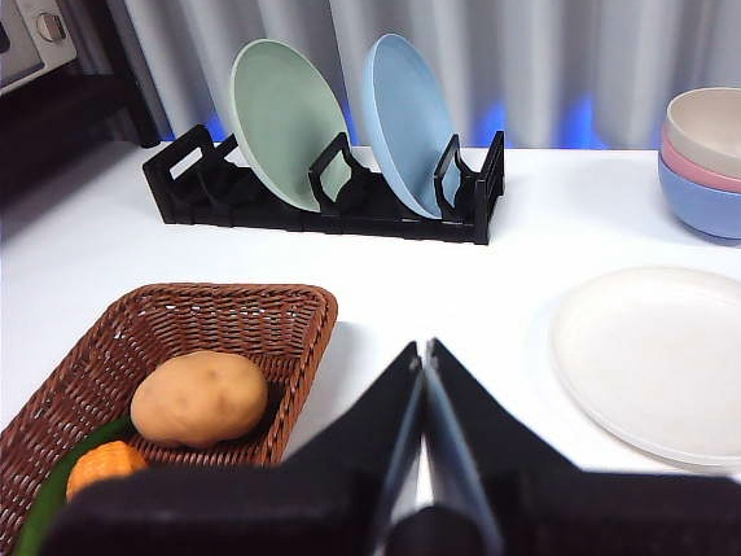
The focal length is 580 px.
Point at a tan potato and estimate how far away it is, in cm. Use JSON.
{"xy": [200, 397], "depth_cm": 38.9}
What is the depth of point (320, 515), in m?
0.053
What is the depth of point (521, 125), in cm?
79.3
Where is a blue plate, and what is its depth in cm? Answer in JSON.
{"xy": [408, 122], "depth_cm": 65.1}
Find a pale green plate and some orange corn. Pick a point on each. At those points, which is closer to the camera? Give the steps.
Pale green plate: at (279, 117), depth ≈ 66.6 cm
Orange corn: at (104, 464), depth ≈ 35.2 cm
Depths: 35.2 < 66.6
Closer: orange corn
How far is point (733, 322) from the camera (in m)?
0.488
